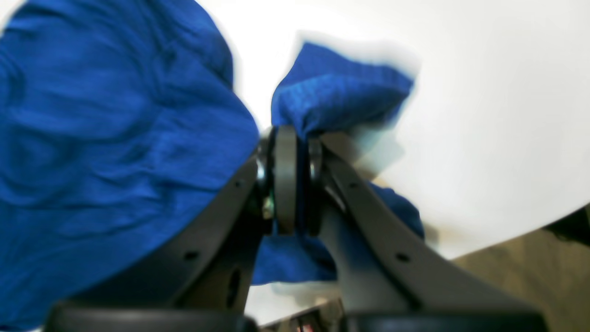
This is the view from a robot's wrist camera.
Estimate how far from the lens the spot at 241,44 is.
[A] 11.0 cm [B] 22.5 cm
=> B
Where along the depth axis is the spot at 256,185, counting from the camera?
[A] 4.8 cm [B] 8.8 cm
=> B
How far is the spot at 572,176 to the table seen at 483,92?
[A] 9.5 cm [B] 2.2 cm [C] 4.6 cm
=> A
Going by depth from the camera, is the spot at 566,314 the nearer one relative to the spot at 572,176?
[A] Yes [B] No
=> B
